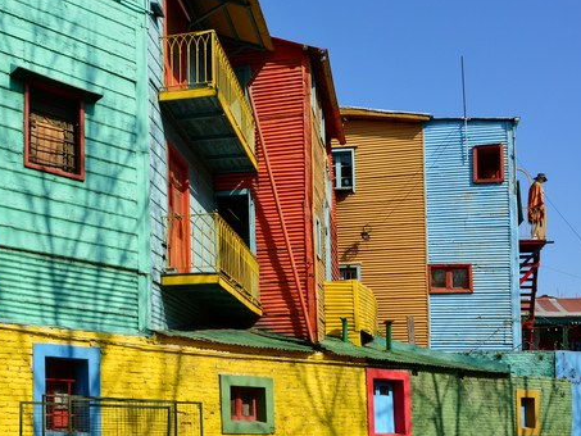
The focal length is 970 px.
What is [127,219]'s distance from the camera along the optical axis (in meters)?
14.5

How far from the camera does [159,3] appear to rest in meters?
16.7

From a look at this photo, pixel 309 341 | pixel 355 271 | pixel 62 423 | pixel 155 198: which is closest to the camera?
pixel 62 423

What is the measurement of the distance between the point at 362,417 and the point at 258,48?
8.19 metres

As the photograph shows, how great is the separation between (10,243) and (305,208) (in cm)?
874

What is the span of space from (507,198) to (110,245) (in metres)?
18.3

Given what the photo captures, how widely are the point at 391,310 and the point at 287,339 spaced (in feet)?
37.5

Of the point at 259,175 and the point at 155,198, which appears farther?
the point at 259,175

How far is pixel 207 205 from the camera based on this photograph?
19890mm

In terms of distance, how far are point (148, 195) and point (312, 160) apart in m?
6.89

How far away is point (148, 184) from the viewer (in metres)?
15.0

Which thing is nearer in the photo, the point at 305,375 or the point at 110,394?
the point at 110,394

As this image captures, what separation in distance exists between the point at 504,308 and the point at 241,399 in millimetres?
15223

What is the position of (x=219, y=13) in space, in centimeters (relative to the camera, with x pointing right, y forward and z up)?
(-143, 1971, 414)

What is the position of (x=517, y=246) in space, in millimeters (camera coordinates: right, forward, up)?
(6858, 29754, -875)

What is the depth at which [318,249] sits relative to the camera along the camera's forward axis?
71.2 ft

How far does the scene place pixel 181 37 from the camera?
18.5m

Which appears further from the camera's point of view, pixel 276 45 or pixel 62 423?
pixel 276 45

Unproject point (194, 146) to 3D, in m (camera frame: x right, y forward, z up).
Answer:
(-1.88, 19.01, 1.39)

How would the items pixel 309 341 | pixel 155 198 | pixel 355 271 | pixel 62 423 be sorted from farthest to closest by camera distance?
pixel 355 271, pixel 309 341, pixel 155 198, pixel 62 423

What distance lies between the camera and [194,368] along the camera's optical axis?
588 inches

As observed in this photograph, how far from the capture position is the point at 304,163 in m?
20.7

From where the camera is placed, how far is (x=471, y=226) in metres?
30.1
